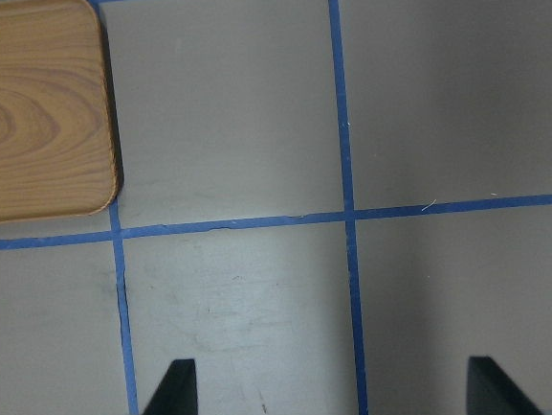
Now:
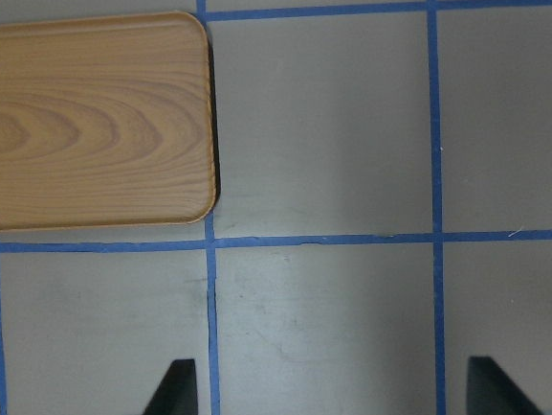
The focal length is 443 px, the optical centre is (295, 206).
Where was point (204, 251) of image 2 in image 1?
[111, 242]
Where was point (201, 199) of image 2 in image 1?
[103, 189]
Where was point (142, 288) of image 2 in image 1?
[49, 283]
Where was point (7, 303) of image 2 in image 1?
out of view
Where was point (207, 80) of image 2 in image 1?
[100, 64]
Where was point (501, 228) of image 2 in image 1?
[414, 203]
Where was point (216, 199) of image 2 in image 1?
[119, 188]
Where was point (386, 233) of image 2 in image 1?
[297, 214]
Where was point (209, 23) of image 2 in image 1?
[101, 4]
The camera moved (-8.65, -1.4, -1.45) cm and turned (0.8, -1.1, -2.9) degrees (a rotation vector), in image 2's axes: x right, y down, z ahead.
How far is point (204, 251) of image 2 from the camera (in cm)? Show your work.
In image 1: (111, 242)
Lens distortion: small
Without the rotation = (111, 242) rotated by (-0.8, 1.1, 2.9) degrees = (119, 239)
Shift in x = 119 - 204 = -85 px
Pixels from centre = 119 - 295 = -176 px
Depth = (focal length * move right - pixels from centre * move ahead) / shift = (443 * (-8.65) - (-176) * (-1.45)) / (-85) = (-3831.95 - 255.2) / (-85) = -4087.15 / (-85) = 48.1 cm
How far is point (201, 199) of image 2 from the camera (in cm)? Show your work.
In image 1: (103, 189)
Lens distortion: small
Without the rotation = (103, 189) rotated by (-0.8, 1.1, 2.9) degrees = (114, 186)
Shift in x = 114 - 201 = -87 px
Pixels from centre = 114 - 295 = -181 px
Depth = (focal length * move right - pixels from centre * move ahead) / shift = (443 * (-8.65) - (-181) * (-1.45)) / (-87) = (-3831.95 - 262.45) / (-87) = -4094.4 / (-87) = 47.1 cm
